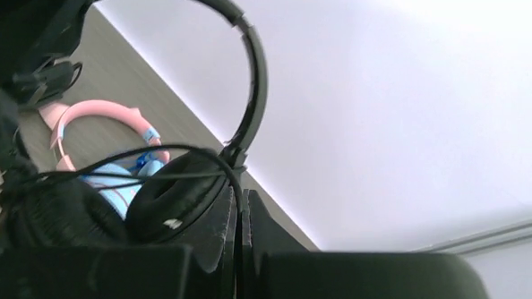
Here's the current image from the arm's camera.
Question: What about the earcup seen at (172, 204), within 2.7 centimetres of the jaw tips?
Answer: no

